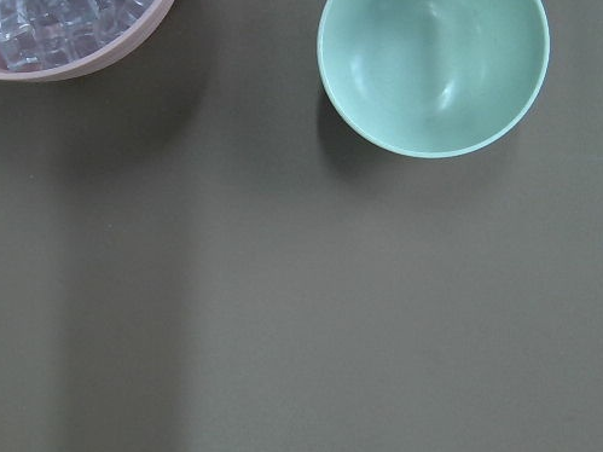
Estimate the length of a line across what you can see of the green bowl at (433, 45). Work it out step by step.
Physical span ≈ 13.8 cm
Opposite edges: (317, 44), (549, 44)
Span in the image = 549 - 317 = 232 px
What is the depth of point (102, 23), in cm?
34.5
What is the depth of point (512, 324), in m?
0.384
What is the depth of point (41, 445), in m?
0.401
